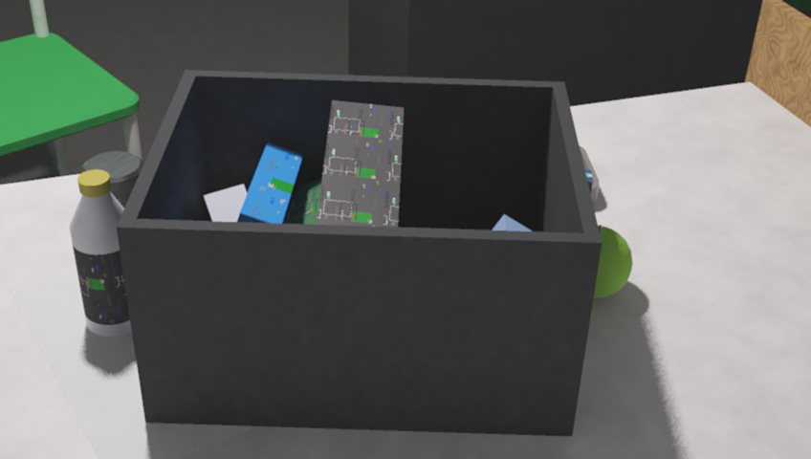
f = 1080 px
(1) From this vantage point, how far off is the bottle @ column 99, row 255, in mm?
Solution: 1056 mm.
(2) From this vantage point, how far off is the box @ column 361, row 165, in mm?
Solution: 1017 mm.
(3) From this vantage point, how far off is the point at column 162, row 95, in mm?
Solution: 3096 mm.
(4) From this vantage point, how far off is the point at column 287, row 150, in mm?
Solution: 1151 mm.
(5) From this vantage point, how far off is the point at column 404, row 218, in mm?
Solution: 1219 mm.
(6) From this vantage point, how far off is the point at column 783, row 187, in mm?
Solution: 1396 mm.
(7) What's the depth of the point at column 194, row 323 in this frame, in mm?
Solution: 942 mm.
